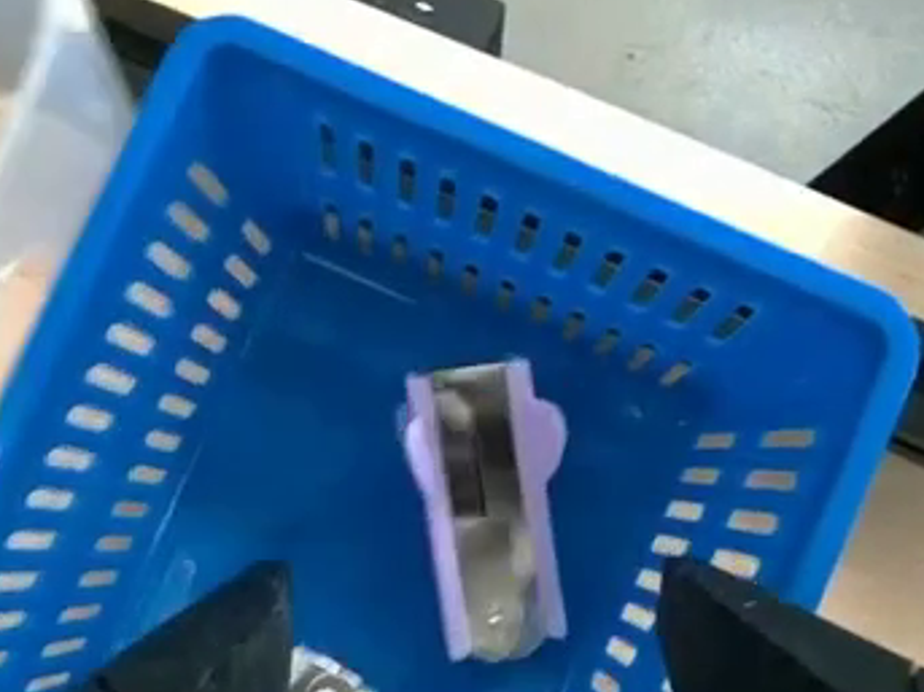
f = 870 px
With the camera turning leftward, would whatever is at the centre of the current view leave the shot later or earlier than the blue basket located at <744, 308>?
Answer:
later
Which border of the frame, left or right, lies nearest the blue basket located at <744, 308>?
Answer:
right
